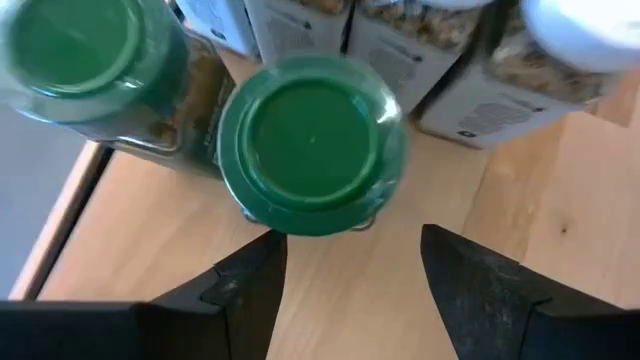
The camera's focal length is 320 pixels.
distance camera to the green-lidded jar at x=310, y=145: 8 centimetres.
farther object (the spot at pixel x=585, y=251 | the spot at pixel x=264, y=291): The spot at pixel x=585, y=251.
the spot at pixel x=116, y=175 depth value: 18 centimetres.
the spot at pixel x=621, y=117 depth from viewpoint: 24 centimetres.
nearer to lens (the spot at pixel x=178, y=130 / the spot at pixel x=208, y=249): The spot at pixel x=178, y=130.
